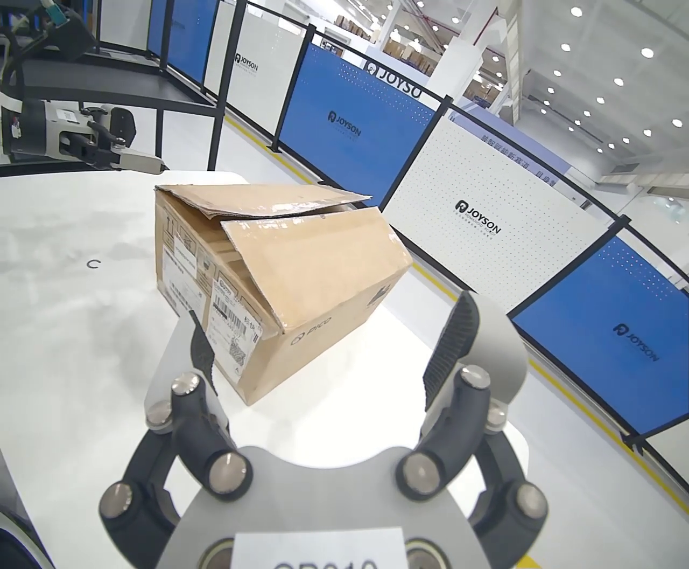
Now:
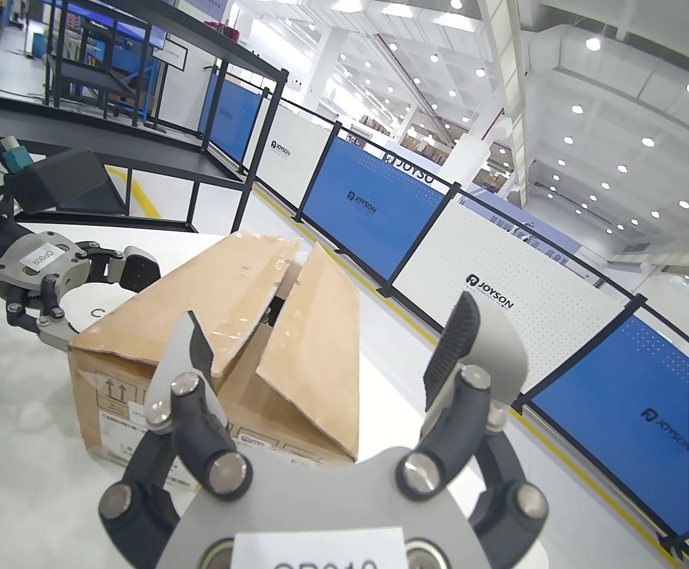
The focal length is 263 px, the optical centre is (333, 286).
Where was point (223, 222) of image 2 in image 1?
[194, 156]
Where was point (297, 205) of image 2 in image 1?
[272, 131]
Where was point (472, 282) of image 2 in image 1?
[462, 209]
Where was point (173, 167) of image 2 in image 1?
[132, 94]
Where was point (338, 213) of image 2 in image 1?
[319, 139]
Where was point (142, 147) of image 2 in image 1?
[93, 75]
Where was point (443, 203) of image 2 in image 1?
[434, 121]
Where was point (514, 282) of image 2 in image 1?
[502, 205]
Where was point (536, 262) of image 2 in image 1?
[526, 184]
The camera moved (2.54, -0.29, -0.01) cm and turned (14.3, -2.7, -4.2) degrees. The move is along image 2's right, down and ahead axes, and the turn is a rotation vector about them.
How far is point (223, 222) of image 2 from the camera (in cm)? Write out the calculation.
Same point in image 1: (194, 156)
Lens distortion: small
Without the rotation = (194, 156) rotated by (-14.3, 2.7, 4.2) degrees = (227, 224)
Shift in x = 227 - 223 = 4 px, too small to triangulate
Depth: about 223.1 cm
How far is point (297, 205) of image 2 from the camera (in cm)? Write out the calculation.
Same point in image 1: (272, 131)
Lens distortion: small
Without the rotation = (272, 131) rotated by (-14.3, 2.7, 4.2) degrees = (299, 207)
Shift in x = 299 - 297 = 2 px, too small to triangulate
Depth: about 328.4 cm
